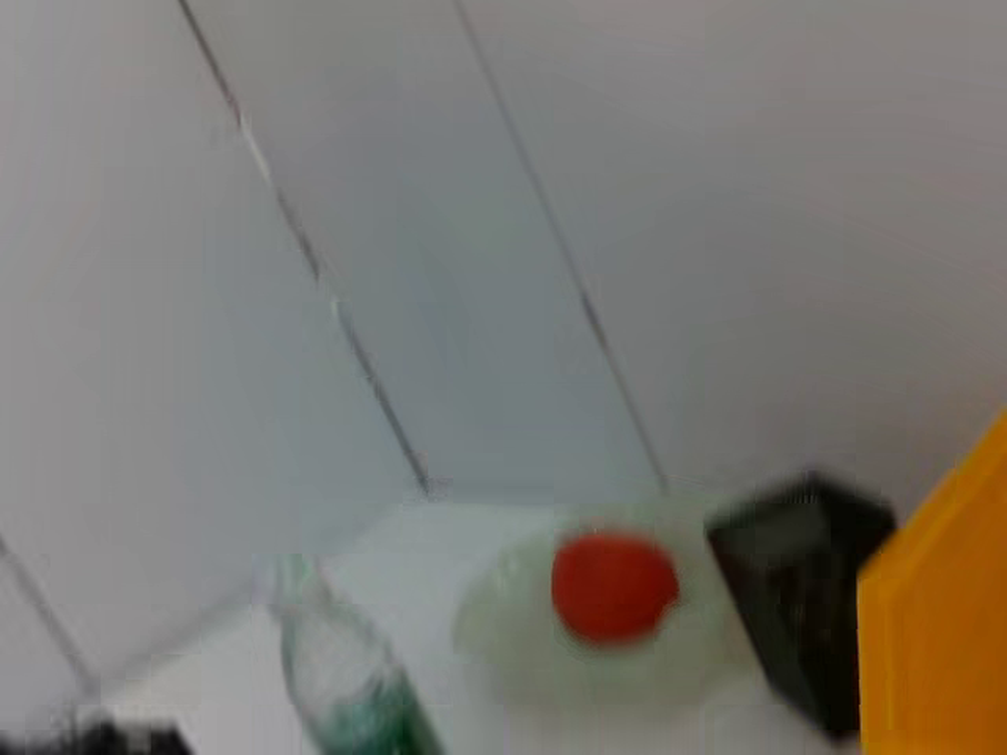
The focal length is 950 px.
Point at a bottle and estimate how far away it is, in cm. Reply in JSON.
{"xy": [339, 678], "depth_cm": 48.7}
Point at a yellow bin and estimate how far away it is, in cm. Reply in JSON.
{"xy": [944, 631], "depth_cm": 40.4}
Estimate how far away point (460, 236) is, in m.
0.823
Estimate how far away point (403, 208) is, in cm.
86.2
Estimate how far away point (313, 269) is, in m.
1.035
